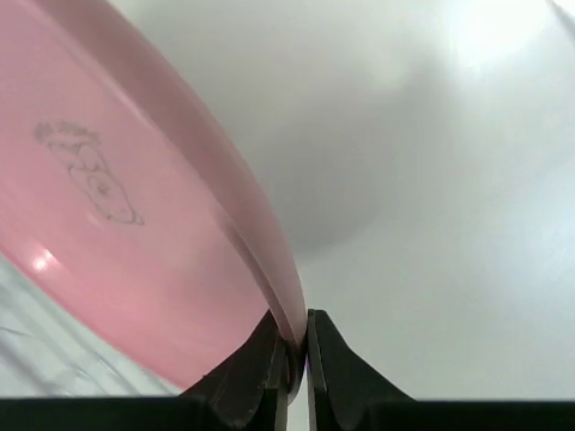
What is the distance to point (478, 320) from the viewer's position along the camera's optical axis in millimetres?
324

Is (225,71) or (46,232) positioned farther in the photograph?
(225,71)

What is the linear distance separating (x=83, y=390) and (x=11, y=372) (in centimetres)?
8.1

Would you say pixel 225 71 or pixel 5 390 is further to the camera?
pixel 5 390

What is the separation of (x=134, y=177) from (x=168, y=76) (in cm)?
5.7

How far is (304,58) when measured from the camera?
0.983 feet

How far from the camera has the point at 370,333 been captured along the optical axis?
1.143ft

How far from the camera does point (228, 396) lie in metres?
0.078

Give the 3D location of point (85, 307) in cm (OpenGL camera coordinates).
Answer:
(-9.5, -4.3, -22.2)

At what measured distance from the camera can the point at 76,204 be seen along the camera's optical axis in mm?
177

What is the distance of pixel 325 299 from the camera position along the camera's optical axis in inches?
13.75

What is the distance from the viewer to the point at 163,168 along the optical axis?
0.462 ft

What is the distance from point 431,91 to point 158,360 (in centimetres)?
21.7

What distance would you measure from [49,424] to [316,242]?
306 millimetres

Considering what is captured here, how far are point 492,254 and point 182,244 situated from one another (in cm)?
22.2

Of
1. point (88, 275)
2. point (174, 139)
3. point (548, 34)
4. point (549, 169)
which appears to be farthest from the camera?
point (549, 169)

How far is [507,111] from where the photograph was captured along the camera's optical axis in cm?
27.9

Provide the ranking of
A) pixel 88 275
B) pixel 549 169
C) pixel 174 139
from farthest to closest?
pixel 549 169 > pixel 88 275 > pixel 174 139

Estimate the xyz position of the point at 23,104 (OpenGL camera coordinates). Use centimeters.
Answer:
(-7.9, 3.3, -14.5)

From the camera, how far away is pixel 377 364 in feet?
1.166

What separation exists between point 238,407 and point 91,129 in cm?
10.2

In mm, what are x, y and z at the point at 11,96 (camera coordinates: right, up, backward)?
(-82, 35, -145)

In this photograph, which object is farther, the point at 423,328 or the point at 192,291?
the point at 423,328
